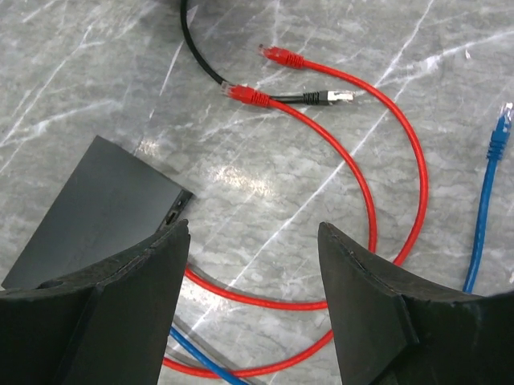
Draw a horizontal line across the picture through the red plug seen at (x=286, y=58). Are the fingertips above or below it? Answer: below
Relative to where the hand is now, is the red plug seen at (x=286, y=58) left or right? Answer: right
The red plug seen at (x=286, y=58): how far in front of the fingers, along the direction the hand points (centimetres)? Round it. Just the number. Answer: 19
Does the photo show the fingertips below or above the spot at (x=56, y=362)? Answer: above
